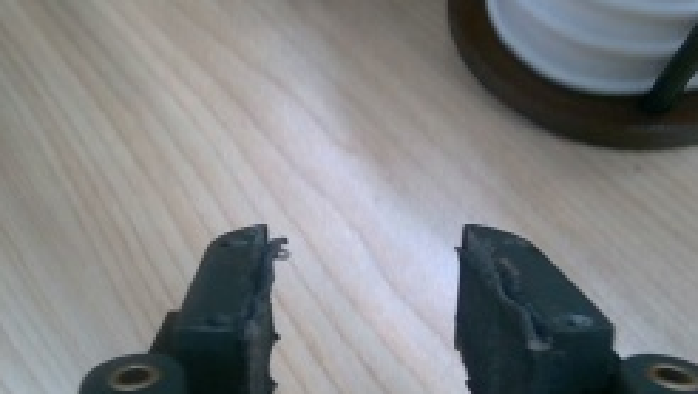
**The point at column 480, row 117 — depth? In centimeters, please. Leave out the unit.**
18.8

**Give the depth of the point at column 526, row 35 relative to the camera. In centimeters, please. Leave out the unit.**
17.4

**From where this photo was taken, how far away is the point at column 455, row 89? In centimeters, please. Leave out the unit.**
19.4

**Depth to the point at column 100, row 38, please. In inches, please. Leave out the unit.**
8.7

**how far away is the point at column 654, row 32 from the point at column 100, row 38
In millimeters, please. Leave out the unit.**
177

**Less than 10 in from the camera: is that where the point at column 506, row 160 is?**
yep

